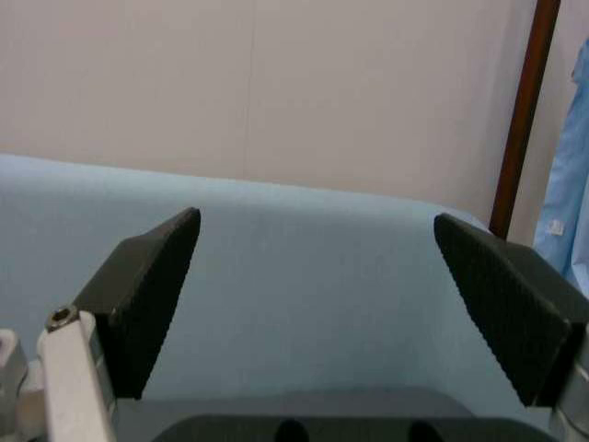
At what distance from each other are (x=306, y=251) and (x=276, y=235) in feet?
0.128

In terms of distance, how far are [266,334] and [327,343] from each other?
7.7cm

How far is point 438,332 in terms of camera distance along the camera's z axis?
39.9 centimetres

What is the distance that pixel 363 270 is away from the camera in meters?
0.366

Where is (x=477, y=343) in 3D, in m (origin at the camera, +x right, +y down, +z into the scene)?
(0.261, 0.126, 0.413)

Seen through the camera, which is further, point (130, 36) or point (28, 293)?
point (130, 36)

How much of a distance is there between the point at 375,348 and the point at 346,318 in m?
0.054

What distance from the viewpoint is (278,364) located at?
362 mm

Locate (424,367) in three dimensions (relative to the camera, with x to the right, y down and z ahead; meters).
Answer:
(0.182, 0.148, 0.403)

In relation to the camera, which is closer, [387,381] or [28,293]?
[28,293]

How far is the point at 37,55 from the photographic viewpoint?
0.434 metres

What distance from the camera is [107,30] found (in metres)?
0.423

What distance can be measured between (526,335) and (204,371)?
1.082ft

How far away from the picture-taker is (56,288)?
30.9 centimetres

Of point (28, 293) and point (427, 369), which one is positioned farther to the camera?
point (427, 369)

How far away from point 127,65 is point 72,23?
0.074 meters

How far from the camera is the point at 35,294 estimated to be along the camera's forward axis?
0.305 metres

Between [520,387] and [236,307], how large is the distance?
29.2 cm

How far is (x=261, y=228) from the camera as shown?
339 millimetres

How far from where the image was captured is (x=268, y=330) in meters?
0.354

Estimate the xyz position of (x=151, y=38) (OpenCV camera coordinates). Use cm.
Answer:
(-20.9, -20.7, 44.1)
